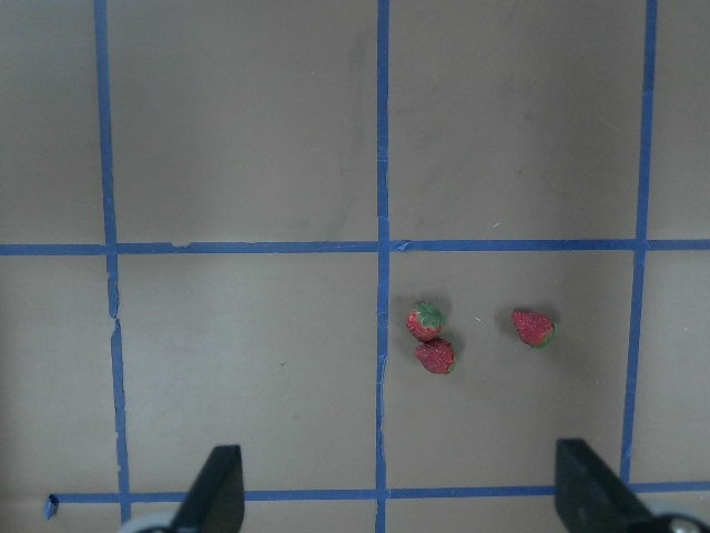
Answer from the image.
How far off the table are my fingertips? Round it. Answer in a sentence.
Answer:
The drop is 31 cm.
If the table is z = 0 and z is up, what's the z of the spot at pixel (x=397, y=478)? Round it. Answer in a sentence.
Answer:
Its height is 0 cm.
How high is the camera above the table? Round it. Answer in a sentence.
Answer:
It's 46 cm up.
